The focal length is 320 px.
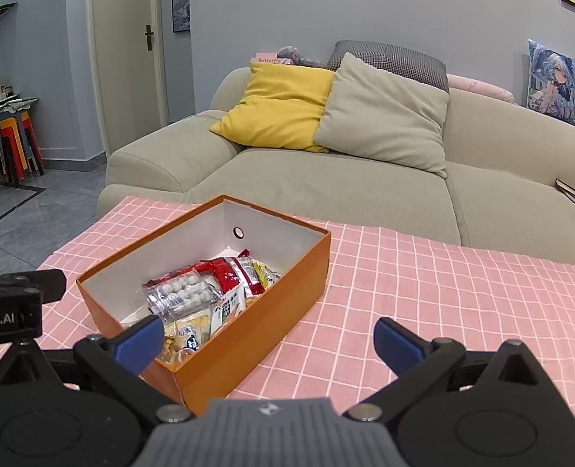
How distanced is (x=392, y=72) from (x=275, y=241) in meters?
0.939

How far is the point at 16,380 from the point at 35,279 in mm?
95

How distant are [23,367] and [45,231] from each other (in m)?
1.750

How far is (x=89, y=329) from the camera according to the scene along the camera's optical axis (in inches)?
16.28

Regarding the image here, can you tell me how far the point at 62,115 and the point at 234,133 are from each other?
1763 millimetres

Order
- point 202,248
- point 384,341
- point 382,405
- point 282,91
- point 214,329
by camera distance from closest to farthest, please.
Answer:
point 382,405
point 384,341
point 214,329
point 202,248
point 282,91

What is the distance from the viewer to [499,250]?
64.9cm

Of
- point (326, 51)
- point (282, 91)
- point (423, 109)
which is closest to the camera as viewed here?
point (423, 109)

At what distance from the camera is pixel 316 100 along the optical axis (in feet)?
3.567

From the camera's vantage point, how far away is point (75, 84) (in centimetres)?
174.1

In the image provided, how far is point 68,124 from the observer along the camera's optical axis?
1907 mm

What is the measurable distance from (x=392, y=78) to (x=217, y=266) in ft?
3.107

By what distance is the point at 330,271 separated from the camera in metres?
0.562

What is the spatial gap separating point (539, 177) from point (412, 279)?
100.4cm

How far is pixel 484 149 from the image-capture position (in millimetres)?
1080

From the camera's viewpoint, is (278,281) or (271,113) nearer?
(278,281)

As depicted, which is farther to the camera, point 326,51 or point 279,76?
point 326,51

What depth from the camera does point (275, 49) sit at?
137.2 cm

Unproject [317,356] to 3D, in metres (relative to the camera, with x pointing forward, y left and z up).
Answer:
(0.412, -0.041, -0.163)

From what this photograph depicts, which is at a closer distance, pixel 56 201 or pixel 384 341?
pixel 384 341

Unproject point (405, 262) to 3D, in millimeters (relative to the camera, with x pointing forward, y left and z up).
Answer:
(589, -224, -53)

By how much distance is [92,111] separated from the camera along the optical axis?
196.0 cm

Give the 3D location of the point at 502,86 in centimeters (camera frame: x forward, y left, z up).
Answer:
(112.5, -97.4, 66.1)
